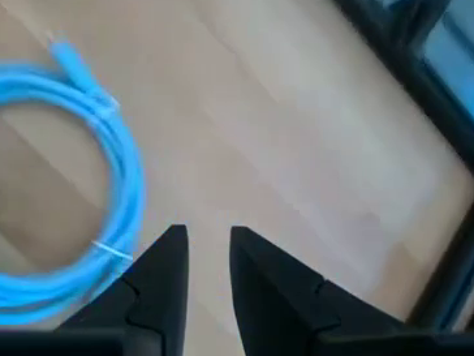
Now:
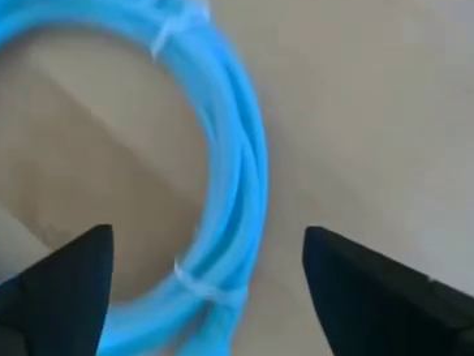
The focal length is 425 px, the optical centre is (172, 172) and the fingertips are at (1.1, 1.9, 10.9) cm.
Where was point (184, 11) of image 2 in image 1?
[109, 105]
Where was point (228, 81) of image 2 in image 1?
[131, 143]
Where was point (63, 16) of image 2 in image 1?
[37, 98]
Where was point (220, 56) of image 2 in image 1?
[126, 131]
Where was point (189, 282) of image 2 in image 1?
[107, 249]
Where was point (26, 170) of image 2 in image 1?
out of view
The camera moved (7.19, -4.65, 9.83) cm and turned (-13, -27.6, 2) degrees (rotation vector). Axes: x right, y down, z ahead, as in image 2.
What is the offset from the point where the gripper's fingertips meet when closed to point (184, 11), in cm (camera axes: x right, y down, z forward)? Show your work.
Same point in image 1: (109, 105)
Lens distortion: small
Corrected for the turn = (109, 105) rotated by (13, 27.6, -2) degrees = (319, -8)
Disparity in x = 319 - 184 = 135 px
Pixels from centre = 319 - 172 = 147 px
Depth = (focal length * move right - pixels from centre * move ahead) / disparity = (425 * 7.19 - 147 * 9.83) / 135 = (3055.75 - 1445.01) / 135 = 1610.74 / 135 = 11.9 cm
Right of the camera = (x - centre x) * depth / focal length = (184 - 172) * 11.9 / 425 = 0.3 cm
Down from the camera = (y - centre y) * depth / focal length = (11 - 172) * 11.9 / 425 = -4.5 cm
From the fingertips = (right, down, depth) - fingertips = (0.3, -4.5, 11.9) - (1.1, 1.9, 10.9) = (-0.8, -6.4, 1.0) cm
Between the fingers? no
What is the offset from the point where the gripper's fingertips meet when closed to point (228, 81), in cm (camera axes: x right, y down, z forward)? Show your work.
Same point in image 1: (131, 143)
Lens distortion: small
Corrected for the turn = (131, 143) rotated by (13, 27.6, -2) degrees = (345, 32)
Disparity in x = 345 - 228 = 117 px
Pixels from centre = 345 - 172 = 173 px
Depth = (focal length * move right - pixels from centre * move ahead) / disparity = (425 * 7.19 - 173 * 9.83) / 117 = (3055.75 - 1700.59) / 117 = 1355.16 / 117 = 11.6 cm
Right of the camera = (x - centre x) * depth / focal length = (228 - 172) * 11.6 / 425 = 1.5 cm
Down from the camera = (y - centre y) * depth / focal length = (81 - 172) * 11.6 / 425 = -2.5 cm
From the fingertips = (right, down, depth) - fingertips = (1.5, -2.5, 11.6) - (1.1, 1.9, 10.9) = (0.4, -4.4, 0.7) cm
Between the fingers? no
